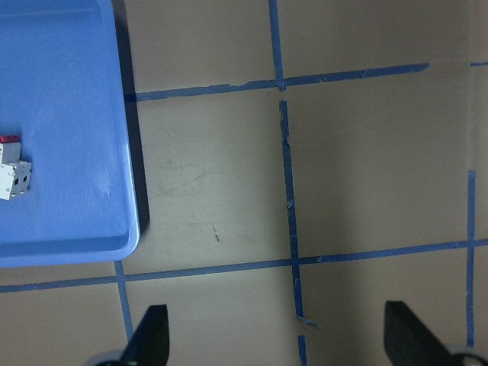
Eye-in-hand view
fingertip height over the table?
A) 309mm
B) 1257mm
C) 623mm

A) 309mm

